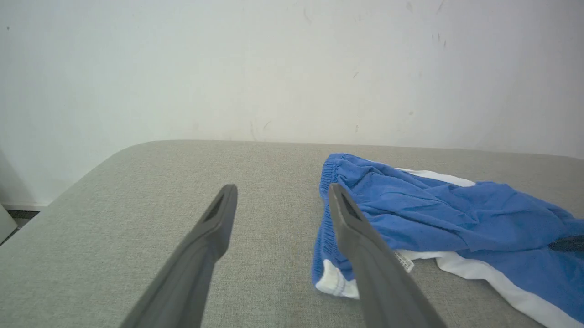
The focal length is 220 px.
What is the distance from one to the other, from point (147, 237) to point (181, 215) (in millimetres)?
42

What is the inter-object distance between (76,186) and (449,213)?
1.703ft

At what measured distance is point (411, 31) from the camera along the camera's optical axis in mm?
455

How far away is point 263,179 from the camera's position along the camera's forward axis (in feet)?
1.080

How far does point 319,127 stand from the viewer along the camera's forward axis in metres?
0.578

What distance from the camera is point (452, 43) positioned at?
46.5 centimetres

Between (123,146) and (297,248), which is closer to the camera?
(297,248)

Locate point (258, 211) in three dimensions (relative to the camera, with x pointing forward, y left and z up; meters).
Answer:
(0.271, 0.040, -0.044)

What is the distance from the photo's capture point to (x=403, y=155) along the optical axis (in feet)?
1.382

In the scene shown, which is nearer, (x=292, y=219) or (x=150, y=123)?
(x=292, y=219)

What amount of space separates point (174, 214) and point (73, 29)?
0.527m

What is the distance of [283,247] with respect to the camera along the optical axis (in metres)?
0.228

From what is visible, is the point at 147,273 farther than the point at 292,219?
No

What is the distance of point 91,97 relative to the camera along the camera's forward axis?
1.755ft

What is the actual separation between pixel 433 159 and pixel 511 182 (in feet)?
0.394

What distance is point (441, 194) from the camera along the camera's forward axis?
0.841 ft

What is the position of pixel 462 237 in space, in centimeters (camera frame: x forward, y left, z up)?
(20.4, -16.0, -5.8)
